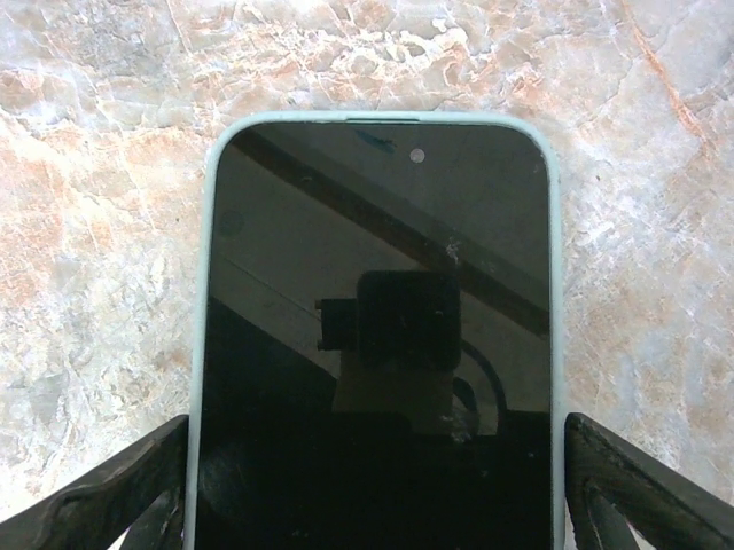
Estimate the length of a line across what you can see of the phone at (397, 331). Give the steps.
Actual size ≈ 7.6 cm
Opposite edges: (196, 331), (560, 331)
Size in pixels = 560 - 196 = 364 px
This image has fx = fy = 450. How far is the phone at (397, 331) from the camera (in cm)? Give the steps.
Distance = focal length * actual size / size in pixels = 450 * 7.6 / 364 = 9.4 cm
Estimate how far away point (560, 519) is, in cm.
9.0
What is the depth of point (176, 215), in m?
0.105
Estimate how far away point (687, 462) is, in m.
0.097
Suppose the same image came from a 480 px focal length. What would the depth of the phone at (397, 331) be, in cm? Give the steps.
Distance = focal length * actual size / size in pixels = 480 * 7.6 / 364 = 10.0 cm
